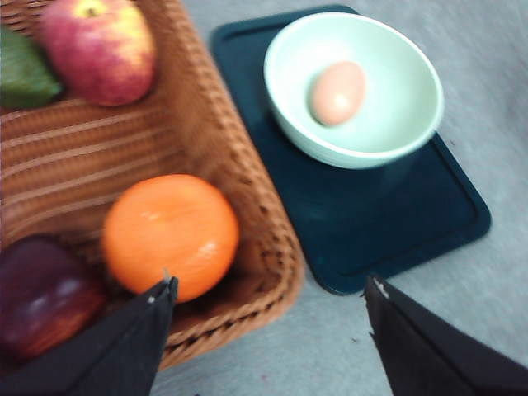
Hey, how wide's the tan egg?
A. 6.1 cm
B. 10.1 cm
A.
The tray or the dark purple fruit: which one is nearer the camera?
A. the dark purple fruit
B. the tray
A.
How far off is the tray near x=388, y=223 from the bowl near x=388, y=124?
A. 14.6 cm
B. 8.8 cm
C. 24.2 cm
B.
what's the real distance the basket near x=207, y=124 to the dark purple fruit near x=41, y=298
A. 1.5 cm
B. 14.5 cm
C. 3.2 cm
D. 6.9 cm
B.
